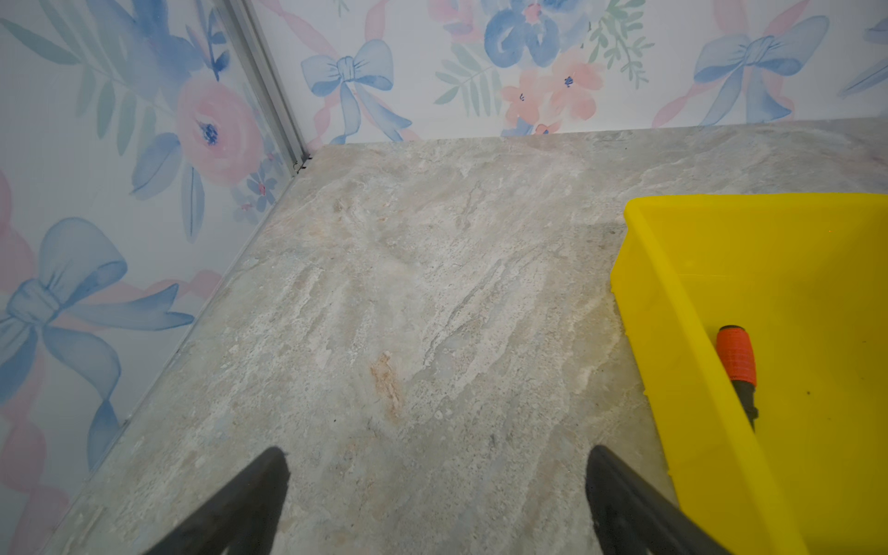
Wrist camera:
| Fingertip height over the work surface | 12.3 centimetres. |
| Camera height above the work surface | 22.6 centimetres. |
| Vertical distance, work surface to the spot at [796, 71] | 4.6 centimetres. |
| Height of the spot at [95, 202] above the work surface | 10.0 centimetres. |
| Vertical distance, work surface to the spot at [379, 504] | 0.0 centimetres. |
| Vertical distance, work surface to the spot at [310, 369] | 0.0 centimetres. |
